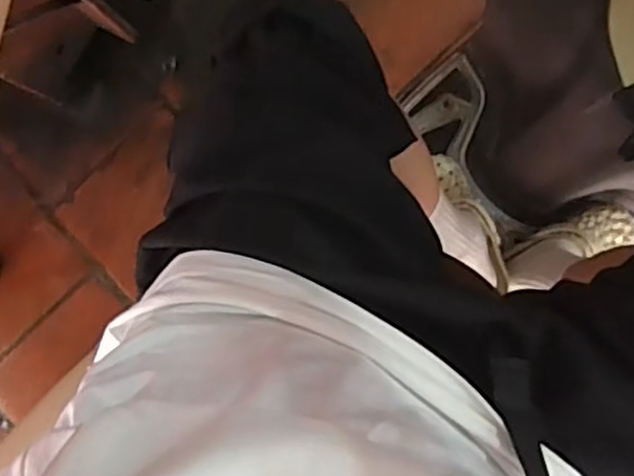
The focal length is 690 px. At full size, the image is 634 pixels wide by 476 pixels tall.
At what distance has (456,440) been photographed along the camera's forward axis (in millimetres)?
371

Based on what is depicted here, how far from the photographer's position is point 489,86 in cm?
100.9

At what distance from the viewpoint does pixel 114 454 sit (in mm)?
290

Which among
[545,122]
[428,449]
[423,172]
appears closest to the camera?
[428,449]

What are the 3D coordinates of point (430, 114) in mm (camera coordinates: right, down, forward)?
(168, -184, 999)

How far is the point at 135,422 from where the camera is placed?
12.50 inches

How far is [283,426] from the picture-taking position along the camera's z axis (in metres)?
0.325

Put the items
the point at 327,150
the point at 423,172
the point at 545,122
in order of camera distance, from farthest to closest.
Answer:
1. the point at 545,122
2. the point at 423,172
3. the point at 327,150

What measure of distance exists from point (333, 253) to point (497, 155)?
0.568m

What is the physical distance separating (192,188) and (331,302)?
0.475ft

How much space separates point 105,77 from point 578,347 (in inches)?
41.69

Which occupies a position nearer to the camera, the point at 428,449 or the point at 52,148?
the point at 428,449

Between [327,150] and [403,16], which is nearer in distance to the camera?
[327,150]

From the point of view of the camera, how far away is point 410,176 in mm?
732

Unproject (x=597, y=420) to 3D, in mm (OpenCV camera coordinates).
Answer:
(169, 107, 432)

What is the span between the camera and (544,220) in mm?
948

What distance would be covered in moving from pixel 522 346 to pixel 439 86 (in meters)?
0.629

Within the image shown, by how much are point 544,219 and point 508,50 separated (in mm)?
239

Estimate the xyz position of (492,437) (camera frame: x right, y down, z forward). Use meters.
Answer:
(0.097, 0.107, 0.398)

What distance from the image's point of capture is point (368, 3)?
4.297ft

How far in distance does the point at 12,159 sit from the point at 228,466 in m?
1.183

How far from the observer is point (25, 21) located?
987 mm

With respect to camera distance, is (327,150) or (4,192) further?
(4,192)
